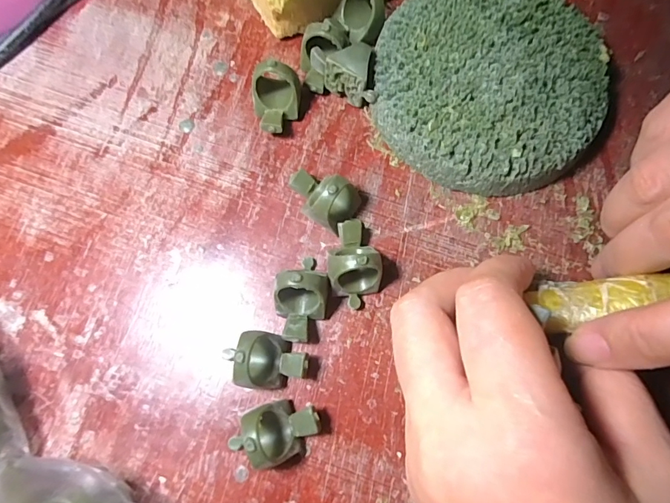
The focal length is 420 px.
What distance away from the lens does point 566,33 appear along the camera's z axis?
0.587ft

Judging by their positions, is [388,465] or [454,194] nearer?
[388,465]

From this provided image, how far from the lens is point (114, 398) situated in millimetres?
170

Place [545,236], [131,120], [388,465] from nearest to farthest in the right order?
[388,465] < [545,236] < [131,120]

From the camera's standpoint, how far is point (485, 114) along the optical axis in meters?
0.170

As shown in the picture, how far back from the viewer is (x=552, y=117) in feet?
0.562

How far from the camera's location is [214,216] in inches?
7.44

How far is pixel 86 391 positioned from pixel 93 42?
166 mm

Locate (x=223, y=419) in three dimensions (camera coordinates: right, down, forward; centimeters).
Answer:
(-4.3, 6.5, 16.6)

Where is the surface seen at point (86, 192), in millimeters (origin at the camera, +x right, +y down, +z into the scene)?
(-111, -26, 193)

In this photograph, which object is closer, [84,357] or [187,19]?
[84,357]

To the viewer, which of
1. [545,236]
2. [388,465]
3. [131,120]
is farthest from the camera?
[131,120]

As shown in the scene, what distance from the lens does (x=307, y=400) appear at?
6.55 inches

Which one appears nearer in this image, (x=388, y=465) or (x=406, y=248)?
(x=388, y=465)

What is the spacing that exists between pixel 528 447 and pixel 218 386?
0.387 ft

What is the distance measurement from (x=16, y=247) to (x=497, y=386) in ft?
0.657

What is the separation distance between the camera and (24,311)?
180 mm

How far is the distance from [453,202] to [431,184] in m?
0.013

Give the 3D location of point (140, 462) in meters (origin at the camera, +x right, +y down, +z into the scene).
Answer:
(-0.074, 0.080, 0.163)

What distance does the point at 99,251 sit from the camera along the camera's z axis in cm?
18.6

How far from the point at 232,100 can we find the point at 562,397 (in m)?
0.183

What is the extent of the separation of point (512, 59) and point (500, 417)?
0.148m

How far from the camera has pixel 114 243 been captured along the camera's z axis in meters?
0.187
